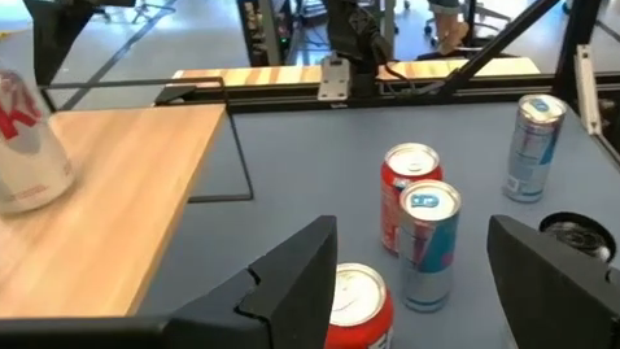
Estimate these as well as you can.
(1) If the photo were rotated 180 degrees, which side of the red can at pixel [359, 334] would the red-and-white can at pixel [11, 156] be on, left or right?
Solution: right
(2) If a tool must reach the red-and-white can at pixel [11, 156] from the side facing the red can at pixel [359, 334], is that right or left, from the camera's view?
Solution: right
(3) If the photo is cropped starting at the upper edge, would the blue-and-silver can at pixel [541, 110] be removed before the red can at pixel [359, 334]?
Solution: yes
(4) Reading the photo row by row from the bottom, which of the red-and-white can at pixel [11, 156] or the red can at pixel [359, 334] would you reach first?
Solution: the red can
